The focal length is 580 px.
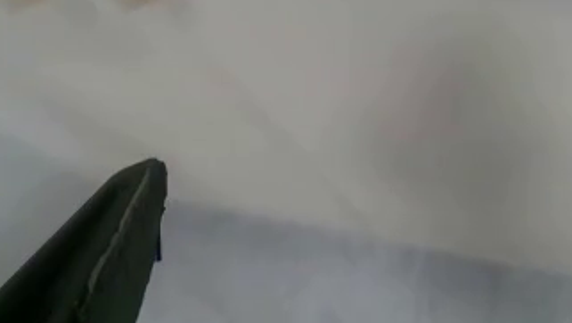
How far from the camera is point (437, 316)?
0.737 metres

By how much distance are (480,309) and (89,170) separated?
0.550 meters

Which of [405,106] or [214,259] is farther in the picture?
[214,259]

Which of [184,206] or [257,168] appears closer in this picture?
[257,168]

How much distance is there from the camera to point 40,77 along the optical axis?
0.527 metres

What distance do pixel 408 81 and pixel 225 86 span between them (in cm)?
14.5

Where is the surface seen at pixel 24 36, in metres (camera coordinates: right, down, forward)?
(-0.189, -0.090, 0.452)

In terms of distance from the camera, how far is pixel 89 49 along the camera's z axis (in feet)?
1.436

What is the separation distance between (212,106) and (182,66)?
0.057m

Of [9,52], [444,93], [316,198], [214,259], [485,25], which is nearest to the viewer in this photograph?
[485,25]

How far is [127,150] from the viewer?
68.5 centimetres

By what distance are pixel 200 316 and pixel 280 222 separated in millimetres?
189

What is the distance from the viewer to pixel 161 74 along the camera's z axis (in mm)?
439

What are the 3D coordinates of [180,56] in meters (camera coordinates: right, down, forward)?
(-0.068, -0.069, 0.400)

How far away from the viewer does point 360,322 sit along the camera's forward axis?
2.570 ft

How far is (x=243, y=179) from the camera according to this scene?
64.2 centimetres

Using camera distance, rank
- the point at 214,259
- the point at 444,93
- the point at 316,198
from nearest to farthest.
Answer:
the point at 444,93 → the point at 316,198 → the point at 214,259

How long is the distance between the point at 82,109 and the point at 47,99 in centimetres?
3.6

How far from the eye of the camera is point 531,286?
699 millimetres

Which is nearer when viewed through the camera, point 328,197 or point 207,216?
point 328,197

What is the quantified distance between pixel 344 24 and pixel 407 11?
0.038 metres

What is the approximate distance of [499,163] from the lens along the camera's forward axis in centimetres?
39.2

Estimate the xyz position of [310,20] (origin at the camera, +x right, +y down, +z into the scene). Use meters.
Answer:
(0.014, -0.073, 0.311)
